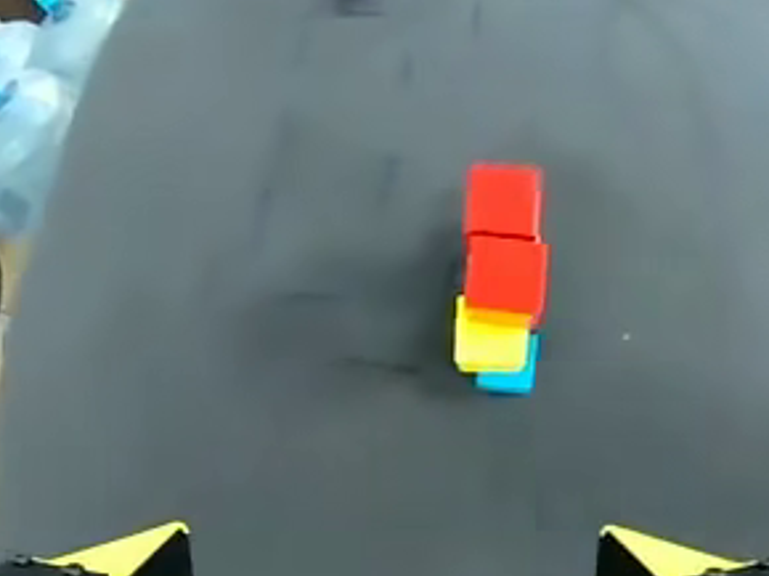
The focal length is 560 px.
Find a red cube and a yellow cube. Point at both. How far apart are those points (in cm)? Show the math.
Red cube: pixel (505, 192), depth ≈ 21.9 cm
Yellow cube: pixel (486, 346), depth ≈ 24.0 cm
Offset in the image plane ≈ 6.3 cm
Depth offset = 24.0 − 21.9 = 2.1 cm
Distance = √(offset in the image plane² + depth offset²) = √(6.3² + 2.1²) = 6.6 cm
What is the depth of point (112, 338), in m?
0.364
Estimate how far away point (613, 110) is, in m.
0.346
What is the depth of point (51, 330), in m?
0.374
